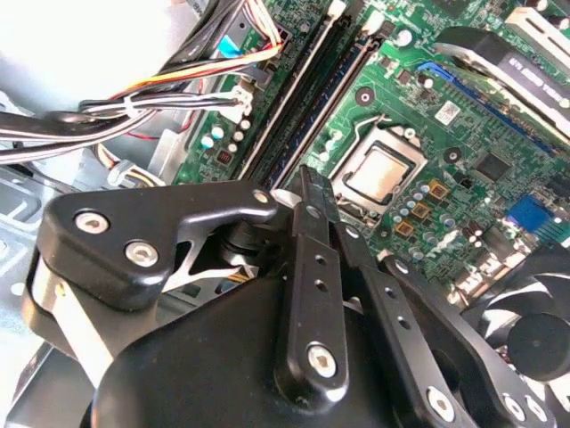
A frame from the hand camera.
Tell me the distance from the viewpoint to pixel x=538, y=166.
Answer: Somewhere near 243 millimetres.
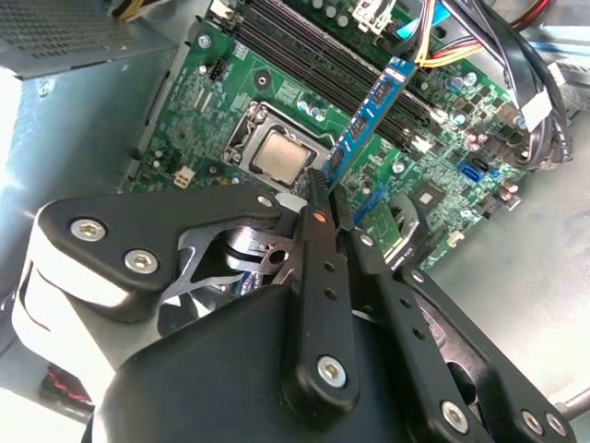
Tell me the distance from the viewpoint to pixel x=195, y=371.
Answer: Somewhere near 62 millimetres.
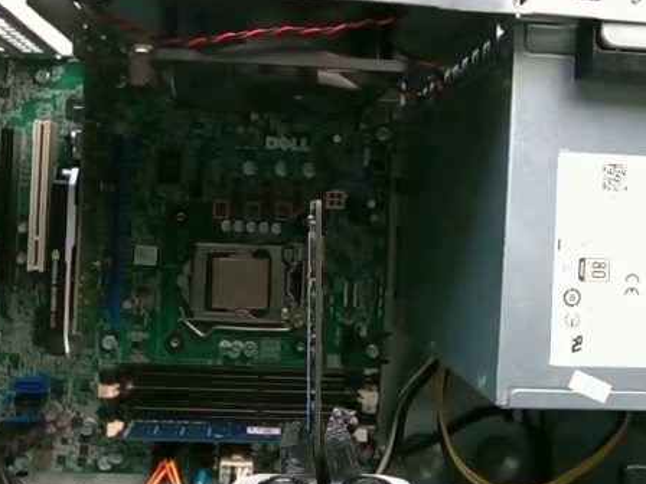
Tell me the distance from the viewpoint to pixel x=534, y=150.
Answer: Somewhere near 212 millimetres.
